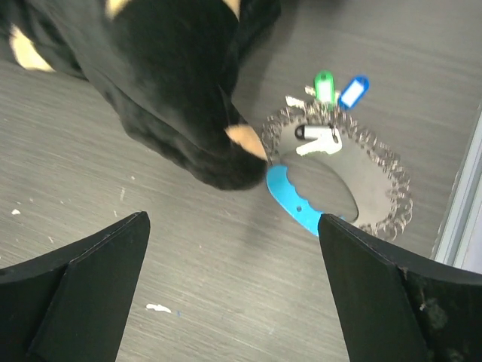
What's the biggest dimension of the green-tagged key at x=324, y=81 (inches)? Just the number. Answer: 1.5
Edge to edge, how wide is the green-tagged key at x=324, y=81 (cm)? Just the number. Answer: 2.4
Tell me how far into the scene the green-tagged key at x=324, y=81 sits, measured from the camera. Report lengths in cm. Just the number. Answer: 36.5
